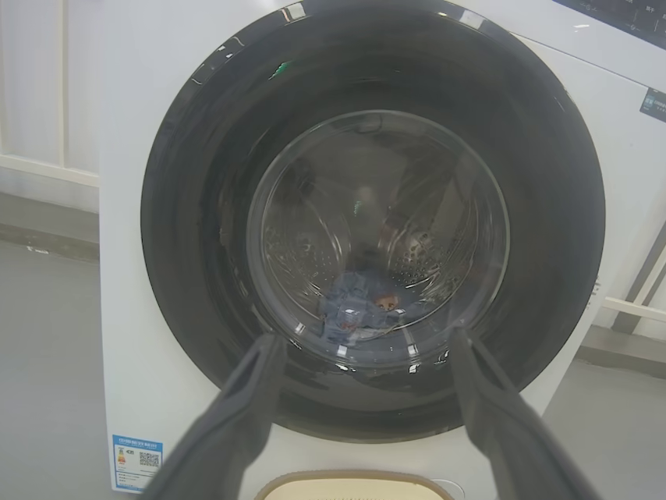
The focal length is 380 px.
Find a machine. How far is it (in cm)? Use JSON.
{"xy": [386, 161], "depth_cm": 41.3}
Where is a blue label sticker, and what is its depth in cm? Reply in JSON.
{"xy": [136, 451], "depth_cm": 51.5}
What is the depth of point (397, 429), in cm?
49.1
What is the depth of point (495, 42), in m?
0.32
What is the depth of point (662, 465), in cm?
98.8
